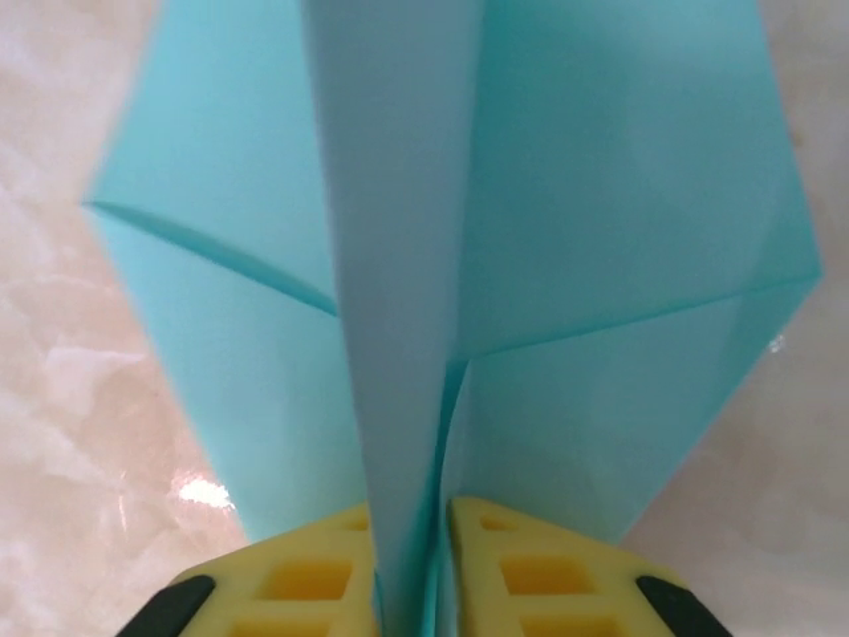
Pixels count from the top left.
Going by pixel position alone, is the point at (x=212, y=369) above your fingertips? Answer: Yes.
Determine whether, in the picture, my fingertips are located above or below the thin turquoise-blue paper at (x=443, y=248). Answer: Below.
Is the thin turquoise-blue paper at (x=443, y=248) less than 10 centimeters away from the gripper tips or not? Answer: Yes.
